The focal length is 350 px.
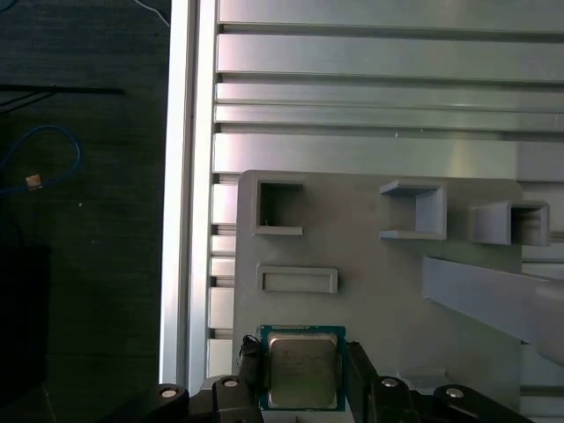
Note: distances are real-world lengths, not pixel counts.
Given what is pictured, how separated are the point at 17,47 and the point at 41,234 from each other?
2.015ft

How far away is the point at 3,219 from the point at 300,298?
1.221 metres

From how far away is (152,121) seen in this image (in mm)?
1108

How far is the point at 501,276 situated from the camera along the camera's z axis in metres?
0.171

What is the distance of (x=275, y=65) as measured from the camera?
0.272 metres

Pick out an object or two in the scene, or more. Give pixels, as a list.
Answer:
- blue cable [78,153]

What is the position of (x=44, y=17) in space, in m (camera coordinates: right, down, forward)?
(-0.772, -0.645, 1.119)

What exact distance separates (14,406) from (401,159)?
137.7cm

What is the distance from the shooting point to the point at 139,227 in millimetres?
1095

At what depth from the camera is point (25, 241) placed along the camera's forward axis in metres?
1.089

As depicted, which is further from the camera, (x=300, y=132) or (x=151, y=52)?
(x=151, y=52)

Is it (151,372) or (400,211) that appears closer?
(400,211)

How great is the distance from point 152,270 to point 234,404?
1.077 metres

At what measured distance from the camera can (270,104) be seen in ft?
0.898

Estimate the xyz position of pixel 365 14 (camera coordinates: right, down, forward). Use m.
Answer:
(0.066, -0.160, 0.274)

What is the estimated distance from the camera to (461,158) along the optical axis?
0.889ft

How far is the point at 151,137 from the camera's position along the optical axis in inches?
43.57
